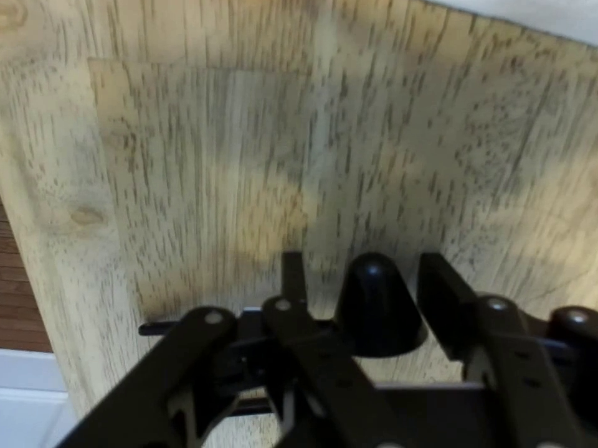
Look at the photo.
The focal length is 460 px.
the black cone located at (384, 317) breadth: 2.9cm.
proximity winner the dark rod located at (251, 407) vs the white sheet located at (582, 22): The white sheet.
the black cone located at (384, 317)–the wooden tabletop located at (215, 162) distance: 7.7cm.
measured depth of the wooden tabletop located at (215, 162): 14.6cm.
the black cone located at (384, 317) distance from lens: 15.5cm.
